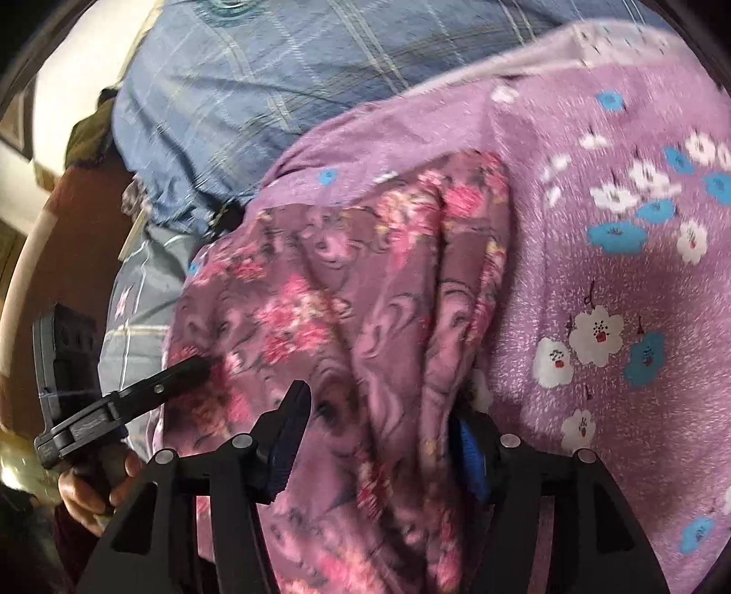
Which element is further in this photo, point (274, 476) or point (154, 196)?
point (154, 196)

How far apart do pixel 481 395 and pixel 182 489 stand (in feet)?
0.354

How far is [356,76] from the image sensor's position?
0.753 feet

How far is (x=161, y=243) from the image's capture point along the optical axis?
44.0 centimetres

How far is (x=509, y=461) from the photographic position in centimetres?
6.4

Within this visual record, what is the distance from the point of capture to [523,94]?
137 millimetres

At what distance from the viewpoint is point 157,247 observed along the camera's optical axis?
1.426 feet

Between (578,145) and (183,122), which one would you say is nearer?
(578,145)

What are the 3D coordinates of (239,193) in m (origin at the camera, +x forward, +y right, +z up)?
(0.410, -0.222, 0.202)

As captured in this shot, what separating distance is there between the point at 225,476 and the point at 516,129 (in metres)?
0.221

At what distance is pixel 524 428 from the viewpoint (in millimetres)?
85

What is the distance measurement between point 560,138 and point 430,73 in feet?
0.612

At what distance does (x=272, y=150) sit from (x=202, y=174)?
16.5 centimetres

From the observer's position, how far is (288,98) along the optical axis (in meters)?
0.263

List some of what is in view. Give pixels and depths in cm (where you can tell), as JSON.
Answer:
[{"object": "blue checked blanket", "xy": [256, 87], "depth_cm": 25.5}, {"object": "plain wall", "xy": [68, 87]}]

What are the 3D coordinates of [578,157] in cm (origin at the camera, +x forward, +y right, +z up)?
(9.6, 10.5, 7.8)

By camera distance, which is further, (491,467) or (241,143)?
(241,143)

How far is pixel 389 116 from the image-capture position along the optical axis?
216mm
